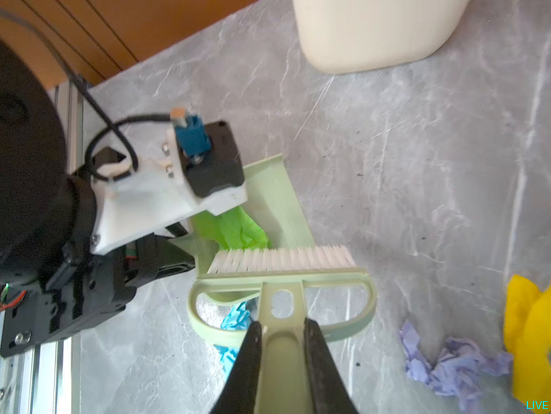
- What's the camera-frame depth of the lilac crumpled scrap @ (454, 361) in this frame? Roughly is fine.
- 16 cm
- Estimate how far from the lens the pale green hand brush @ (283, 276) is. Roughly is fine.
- 11 cm
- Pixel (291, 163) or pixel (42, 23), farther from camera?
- pixel (42, 23)
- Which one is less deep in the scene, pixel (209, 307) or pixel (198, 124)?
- pixel (198, 124)
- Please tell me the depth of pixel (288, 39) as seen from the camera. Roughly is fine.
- 33 cm
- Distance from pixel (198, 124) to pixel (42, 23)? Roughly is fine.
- 47 cm
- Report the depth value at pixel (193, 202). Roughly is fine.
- 13 cm
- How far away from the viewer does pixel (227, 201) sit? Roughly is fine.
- 15 cm
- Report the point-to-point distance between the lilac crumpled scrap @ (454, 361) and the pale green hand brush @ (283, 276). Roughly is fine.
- 15 cm
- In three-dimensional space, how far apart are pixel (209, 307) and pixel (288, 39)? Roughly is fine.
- 35 cm
